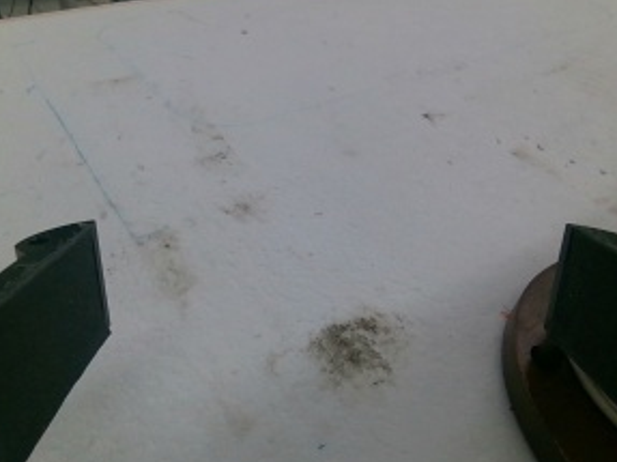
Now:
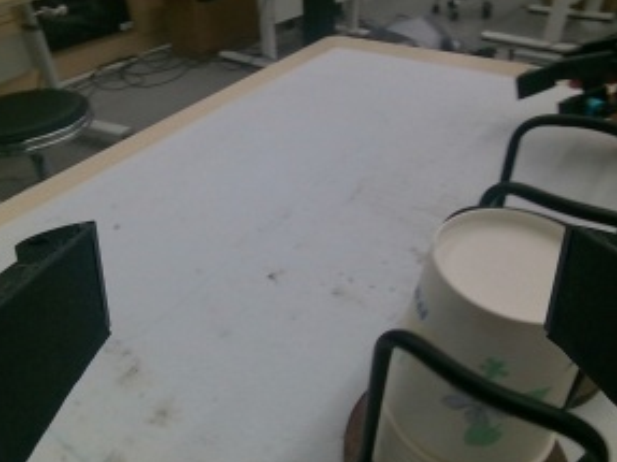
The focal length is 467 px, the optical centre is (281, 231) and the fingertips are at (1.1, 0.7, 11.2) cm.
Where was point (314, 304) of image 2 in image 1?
[485, 157]
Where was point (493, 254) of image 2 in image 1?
out of view
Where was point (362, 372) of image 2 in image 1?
[546, 248]
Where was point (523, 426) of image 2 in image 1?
out of view
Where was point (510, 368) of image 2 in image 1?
out of view
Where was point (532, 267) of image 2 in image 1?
out of view
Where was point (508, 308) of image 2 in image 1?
out of view
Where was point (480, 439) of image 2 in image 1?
out of view
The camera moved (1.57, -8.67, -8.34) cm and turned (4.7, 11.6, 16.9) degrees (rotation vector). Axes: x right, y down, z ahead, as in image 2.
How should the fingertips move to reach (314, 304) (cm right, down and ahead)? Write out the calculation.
In image 1: (485, 157)
Lens distortion: small
Without the rotation = (485, 157) rotated by (-4.7, -11.6, -16.9) degrees = (357, 160)
Shift in y = 160 − 304 = -144 px
Pixels from centre = 160 − 231 = -71 px
Depth = (focal length × move down − pixels from centre × move ahead) ÷ shift = (467 × (-8.67) − (-71) × (-8.34)) ÷ (-144) = (-4048.89 − 592.14) ÷ (-144) = -4641.03 ÷ (-144) = 32.2 cm
Right of the camera = (x − centre x) × depth ÷ focal length = (314 − 281) × 32.2 ÷ 467 = 2.3 cm
Down from the camera = (y − centre y) × depth ÷ focal length = (304 − 231) × 32.2 ÷ 467 = 5.0 cm
From the fingertips = (right, down, depth) − fingertips = (2.3, 5.0, 32.2) − (1.1, 0.7, 11.2) = (1.2, 4.3, 21.0) cm
Would closing now pinch that exact spot? no
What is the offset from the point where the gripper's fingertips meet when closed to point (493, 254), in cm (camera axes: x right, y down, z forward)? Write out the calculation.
In image 1: out of view, so can't triangulate
Depth ≈ 15.4 cm
Right of the camera = (x − centre x) × depth ÷ focal length = (493 − 281) × 15.4 ÷ 467 = 7.0 cm
Down from the camera = (y − centre y) × depth ÷ focal length = (254 − 231) × 15.4 ÷ 467 = 0.8 cm
From the fingertips = (right, down, depth) − fingertips = (7.0, 0.8, 15.4) − (1.1, 0.7, 11.2) = (5.9, 0.1, 4.2) cm
Would closing now pinch that exact spot? no
